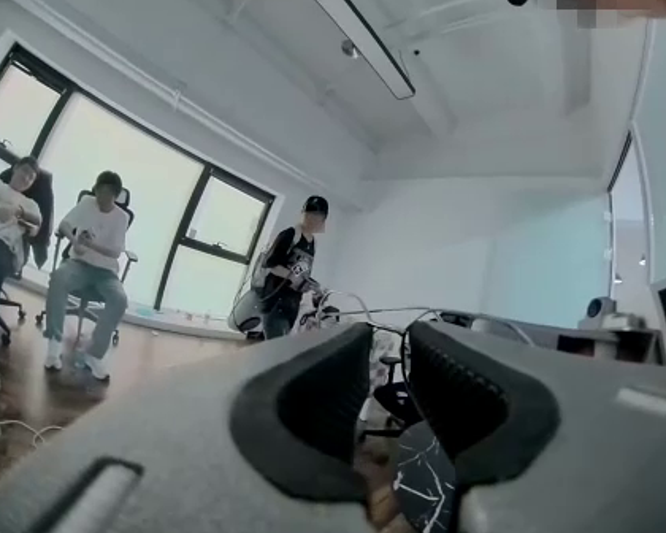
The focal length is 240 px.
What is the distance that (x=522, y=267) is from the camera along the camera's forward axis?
6.879 ft

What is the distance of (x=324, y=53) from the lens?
2226 mm

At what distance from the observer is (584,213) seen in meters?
1.677

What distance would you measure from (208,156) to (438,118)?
9.706 ft

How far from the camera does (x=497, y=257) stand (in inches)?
90.17

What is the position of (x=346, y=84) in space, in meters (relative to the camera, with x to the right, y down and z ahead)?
(0.071, -2.433, 2.673)

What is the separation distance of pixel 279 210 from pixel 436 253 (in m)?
2.212

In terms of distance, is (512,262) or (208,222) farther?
(208,222)

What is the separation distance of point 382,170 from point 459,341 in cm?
390.9

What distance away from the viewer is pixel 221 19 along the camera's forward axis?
1.798 meters

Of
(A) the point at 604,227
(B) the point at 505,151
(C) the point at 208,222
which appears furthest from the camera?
(C) the point at 208,222

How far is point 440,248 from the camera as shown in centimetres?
275.2

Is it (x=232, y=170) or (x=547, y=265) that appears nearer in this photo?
(x=547, y=265)

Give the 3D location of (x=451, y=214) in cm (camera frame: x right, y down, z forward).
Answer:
(148.3, -62.0, 272.4)

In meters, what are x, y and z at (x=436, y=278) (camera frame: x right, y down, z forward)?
(1.223, 0.178, 2.716)

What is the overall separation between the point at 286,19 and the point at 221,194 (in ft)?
7.400

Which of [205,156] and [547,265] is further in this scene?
[205,156]

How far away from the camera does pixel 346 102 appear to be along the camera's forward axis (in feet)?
9.986

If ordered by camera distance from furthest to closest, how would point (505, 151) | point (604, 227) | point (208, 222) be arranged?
point (208, 222), point (505, 151), point (604, 227)

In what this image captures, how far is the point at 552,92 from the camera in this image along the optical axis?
1.412 meters

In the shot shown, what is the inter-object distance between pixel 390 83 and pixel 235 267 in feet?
9.726

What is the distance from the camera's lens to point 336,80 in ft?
8.646

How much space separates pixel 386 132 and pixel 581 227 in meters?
3.201
